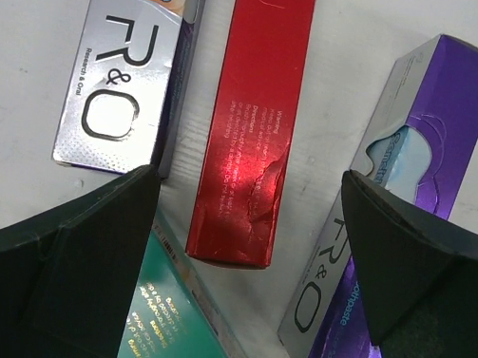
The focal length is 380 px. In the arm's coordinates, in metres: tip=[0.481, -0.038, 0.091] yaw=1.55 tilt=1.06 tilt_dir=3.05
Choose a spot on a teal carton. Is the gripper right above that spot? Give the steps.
Teal carton: at (173, 311)
Spot straight below the gripper: (244, 180)
Error right in the image ≈ -0.030 m
Error up in the image ≈ -0.058 m
Image right, in the arm's axes = (cos(yaw), sin(yaw)) = (cos(1.55), sin(1.55)) = (0.021, 1.000)
Image up, in the arm's axes = (-sin(yaw), cos(yaw)) = (-1.000, 0.021)
Move = error right * image right + error up * image up = -0.030 * (0.021, 1.000) + (-0.058) * (-1.000, 0.021) = (0.057, -0.031) m
Goal = tip + move = (0.481, -0.038) + (0.057, -0.031) = (0.538, -0.069) m
Distance to move = sqrt(0.057^2 + (-0.031)^2) = 0.065 m
Lined up (within 0.02 m)? 0.065 >= 0.02, so no
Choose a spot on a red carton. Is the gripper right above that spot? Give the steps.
Red carton: at (258, 84)
Spot straight below the gripper: (244, 180)
Error right in the image ≈ 0.006 m
Error up in the image ≈ 0.046 m
Image right, in the arm's axes = (cos(yaw), sin(yaw)) = (cos(1.55), sin(1.55)) = (0.021, 1.000)
Image up, in the arm's axes = (-sin(yaw), cos(yaw)) = (-1.000, 0.021)
Move = error right * image right + error up * image up = 0.006 * (0.021, 1.000) + 0.046 * (-1.000, 0.021) = (-0.046, 0.007) m
Goal = tip + move = (0.481, -0.038) + (-0.046, 0.007) = (0.435, -0.031) m
Distance to move = sqrt((-0.046)^2 + 0.007^2) = 0.047 m
Lined up (within 0.02 m)? 0.047 >= 0.02, so no
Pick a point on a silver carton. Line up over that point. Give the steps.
Silver carton: at (135, 45)
Spot straight below the gripper: (244, 180)
Error right in the image ≈ -0.055 m
Error up in the image ≈ 0.065 m
Image right, in the arm's axes = (cos(yaw), sin(yaw)) = (cos(1.55), sin(1.55)) = (0.021, 1.000)
Image up, in the arm's axes = (-sin(yaw), cos(yaw)) = (-1.000, 0.021)
Move = error right * image right + error up * image up = -0.055 * (0.021, 1.000) + 0.065 * (-1.000, 0.021) = (-0.066, -0.054) m
Goal = tip + move = (0.481, -0.038) + (-0.066, -0.054) = (0.415, -0.092) m
Distance to move = sqrt((-0.066)^2 + (-0.054)^2) = 0.085 m
Already lined up (within 0.02 m)? 0.085 >= 0.02, so no
